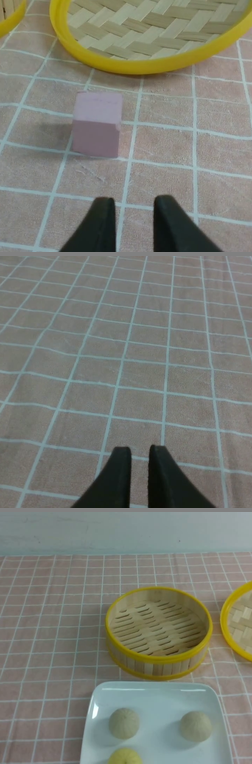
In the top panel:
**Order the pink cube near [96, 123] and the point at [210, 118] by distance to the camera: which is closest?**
the pink cube near [96, 123]

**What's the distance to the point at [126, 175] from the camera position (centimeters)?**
~27.3 cm

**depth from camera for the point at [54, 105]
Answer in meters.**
~0.322 m

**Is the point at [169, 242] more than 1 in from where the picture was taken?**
yes

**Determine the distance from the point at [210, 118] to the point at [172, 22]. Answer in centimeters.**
~12.5 cm

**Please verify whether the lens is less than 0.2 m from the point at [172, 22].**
no

